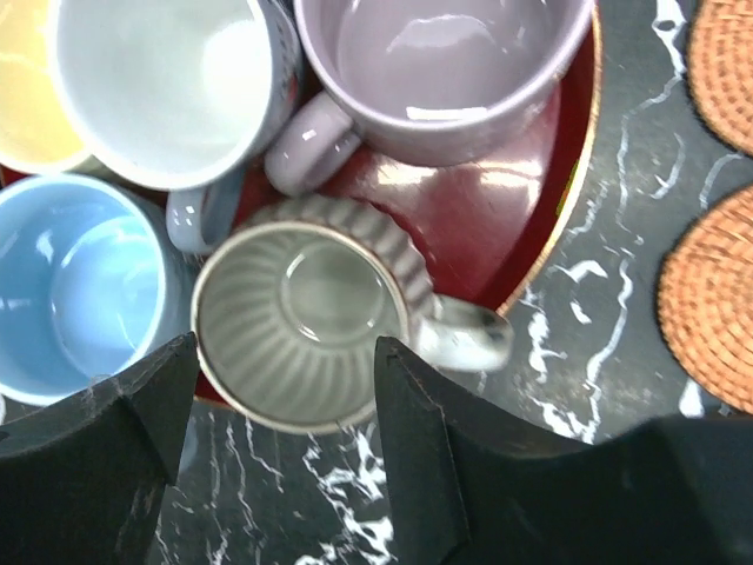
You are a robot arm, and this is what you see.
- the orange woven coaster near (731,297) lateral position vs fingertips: Right by 192 millimetres.
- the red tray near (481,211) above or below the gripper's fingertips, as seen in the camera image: Above.
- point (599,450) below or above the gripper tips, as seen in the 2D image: Below.
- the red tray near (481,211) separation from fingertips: 140 millimetres.
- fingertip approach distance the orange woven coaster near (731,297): 53 millimetres.
